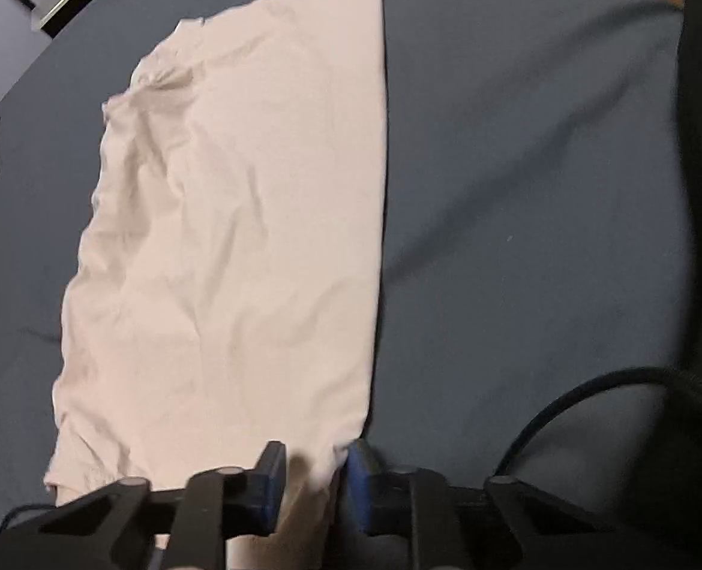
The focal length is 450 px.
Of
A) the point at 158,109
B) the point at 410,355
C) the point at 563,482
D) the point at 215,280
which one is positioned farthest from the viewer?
the point at 158,109

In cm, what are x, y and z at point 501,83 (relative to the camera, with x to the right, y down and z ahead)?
(7.0, -9.4, 18.0)

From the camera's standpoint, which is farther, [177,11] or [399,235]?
[177,11]

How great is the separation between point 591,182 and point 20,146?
19.28 inches

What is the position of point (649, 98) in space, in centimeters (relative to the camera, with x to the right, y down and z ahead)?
(13.7, -9.0, 15.5)

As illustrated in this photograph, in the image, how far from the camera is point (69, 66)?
0.375m

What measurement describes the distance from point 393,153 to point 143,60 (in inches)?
9.35

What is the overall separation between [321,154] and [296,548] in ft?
0.559

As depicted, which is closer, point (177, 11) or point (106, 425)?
point (106, 425)

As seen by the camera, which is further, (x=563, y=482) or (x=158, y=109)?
(x=158, y=109)

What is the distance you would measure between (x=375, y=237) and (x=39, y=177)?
0.310 m

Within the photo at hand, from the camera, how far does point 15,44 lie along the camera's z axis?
107.4cm

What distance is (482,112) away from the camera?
0.584 ft

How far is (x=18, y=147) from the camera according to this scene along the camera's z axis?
35.1cm

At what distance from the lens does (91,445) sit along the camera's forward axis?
0.603ft

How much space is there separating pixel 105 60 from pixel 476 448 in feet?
1.419

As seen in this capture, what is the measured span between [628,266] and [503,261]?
50 mm

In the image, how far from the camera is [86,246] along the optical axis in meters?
0.227

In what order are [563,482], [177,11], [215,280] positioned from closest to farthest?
[563,482] < [215,280] < [177,11]

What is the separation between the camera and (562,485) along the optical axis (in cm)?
12.8

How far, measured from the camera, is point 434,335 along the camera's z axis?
158 mm

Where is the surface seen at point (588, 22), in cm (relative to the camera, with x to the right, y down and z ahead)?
(12.7, -14.3, 17.7)

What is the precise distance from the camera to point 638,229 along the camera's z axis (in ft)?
0.470
